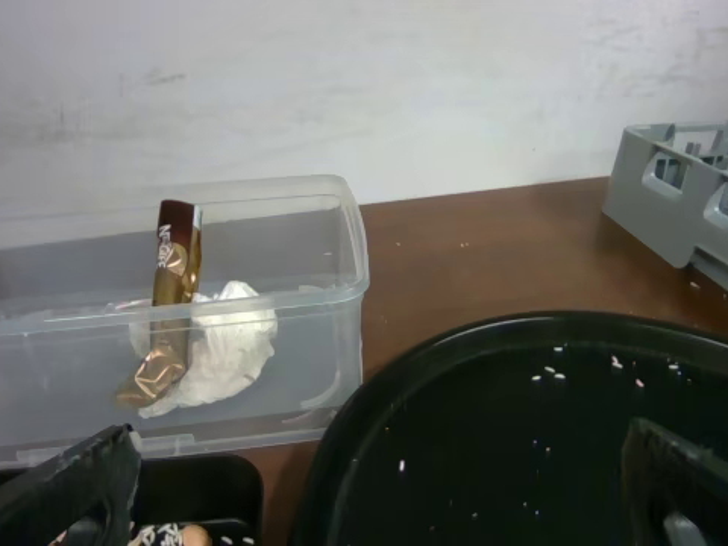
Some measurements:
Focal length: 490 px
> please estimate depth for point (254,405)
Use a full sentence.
Point (254,405) sits 29.9 cm from the camera.
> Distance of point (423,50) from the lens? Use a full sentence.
Point (423,50) appears at a camera distance of 57.0 cm.
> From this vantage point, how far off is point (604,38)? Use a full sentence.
Seen from the camera, point (604,38) lies at a depth of 60.9 cm.
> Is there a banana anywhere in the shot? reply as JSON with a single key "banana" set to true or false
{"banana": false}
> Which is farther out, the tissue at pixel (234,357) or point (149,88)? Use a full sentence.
Of the tissue at pixel (234,357) and point (149,88), the camera is farther from point (149,88).
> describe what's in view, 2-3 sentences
A clear plastic tub holding a brown and gold stick packet and a crumpled white tissue sits on a brown surface against a pale wall. In front are a big black round tray with small pale grains scattered on it and part of a smaller black container, with a grey plastic crate off to the right. Dark gripper fingers show at the bottom corners.
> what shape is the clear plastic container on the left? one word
rectangular
